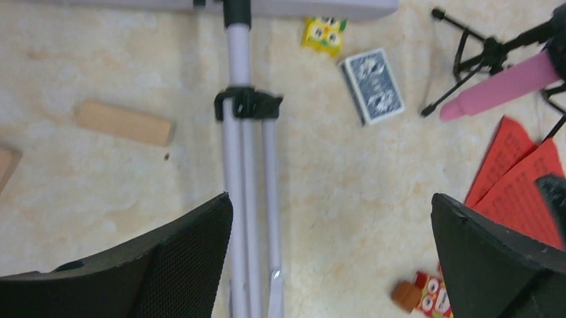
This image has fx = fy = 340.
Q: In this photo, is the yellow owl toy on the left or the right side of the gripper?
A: left
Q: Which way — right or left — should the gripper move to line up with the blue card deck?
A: right
